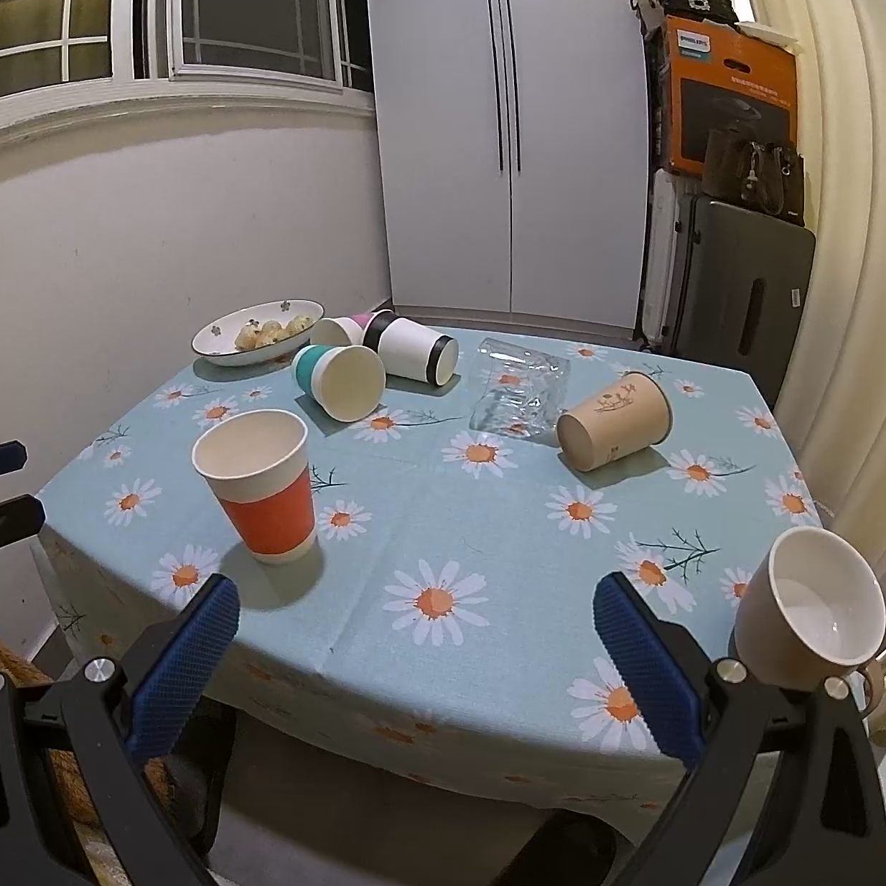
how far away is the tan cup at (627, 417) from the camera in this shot 32.3 cm
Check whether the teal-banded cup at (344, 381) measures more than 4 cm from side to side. Yes
